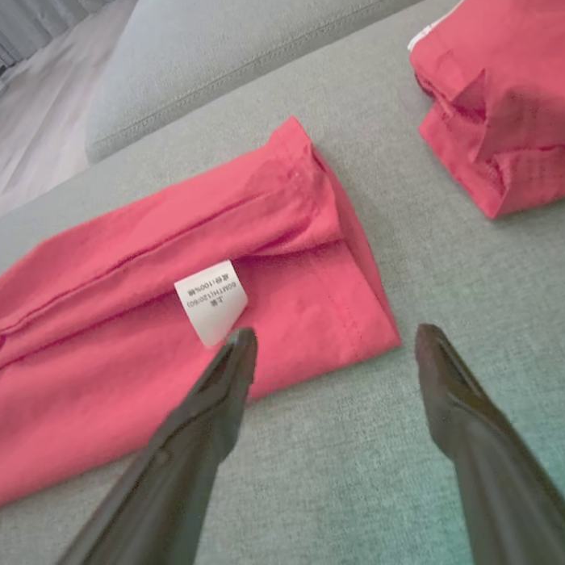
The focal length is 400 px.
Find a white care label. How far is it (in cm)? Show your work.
Pixel: (211, 299)
Opposite edges: (188, 317), (244, 291)
Size in pixels = sqrt((244 - 188)^2 + (317 - 291)^2) = 62 px
Actual size ≈ 2.5 cm
Distance = focal length * actual size / size in pixels = 400 * 2.5 / 62 = 16.1 cm
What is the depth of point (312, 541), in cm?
13.2
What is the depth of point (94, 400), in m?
0.18
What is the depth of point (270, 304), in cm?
17.0
